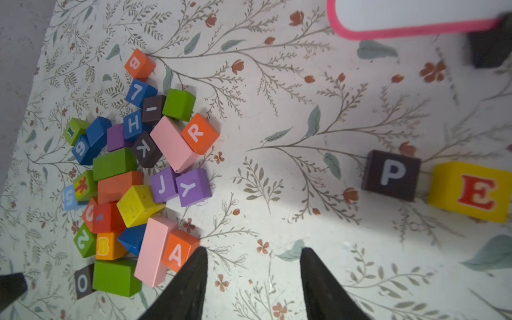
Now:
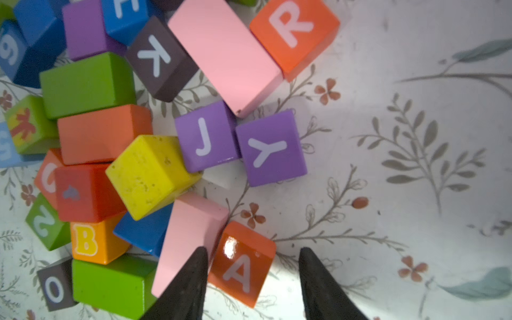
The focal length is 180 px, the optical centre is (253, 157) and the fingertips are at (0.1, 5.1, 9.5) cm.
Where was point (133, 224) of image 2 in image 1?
[127, 234]
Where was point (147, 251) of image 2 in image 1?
[133, 249]
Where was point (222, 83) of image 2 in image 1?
[169, 158]
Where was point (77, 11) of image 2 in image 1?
[113, 130]
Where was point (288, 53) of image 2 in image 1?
[195, 144]
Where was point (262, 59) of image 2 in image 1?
[185, 147]
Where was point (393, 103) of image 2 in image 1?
[245, 161]
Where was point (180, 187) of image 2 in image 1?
[150, 209]
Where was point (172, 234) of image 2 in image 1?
[146, 237]
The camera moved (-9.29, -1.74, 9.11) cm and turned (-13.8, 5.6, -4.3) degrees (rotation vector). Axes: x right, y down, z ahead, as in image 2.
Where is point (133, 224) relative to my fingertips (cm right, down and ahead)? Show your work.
Match in image 1: (127, 234)
Lens distortion: small, but non-square pixels can throw off triangulation
Depth ≈ 11.1 cm
Right of the camera ≈ -7.4 cm
Down from the camera ≈ 3.9 cm
Offset = (right, down, depth) - fingertips = (-7.4, 3.9, 11.1) - (0.1, 5.1, 9.5) = (-7.5, -1.2, 1.6) cm
Between the fingers? no
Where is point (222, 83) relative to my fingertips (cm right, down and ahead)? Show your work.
Match in image 1: (169, 158)
Lens distortion: small
Corrected for the turn = (169, 158) rotated by (13.8, -5.6, 4.3) degrees = (145, 105)
Disparity in x = 145 - 222 = -77 px
Pixels from centre = 145 - 253 = -108 px
Depth = (focal length × move right - pixels from centre × move ahead) / disparity = (180 × (-9.29) - (-108) × 9.11) / (-77) = (-1672.2 - (-983.88)) / (-77) = -688.32 / (-77) = 8.9 cm
Right of the camera ≈ -1.6 cm
Down from the camera ≈ -3.5 cm
Offset = (right, down, depth) - fingertips = (-1.6, -3.5, 8.9) - (0.1, 5.1, 9.5) = (-1.7, -8.6, -0.6) cm
Between the fingers? no
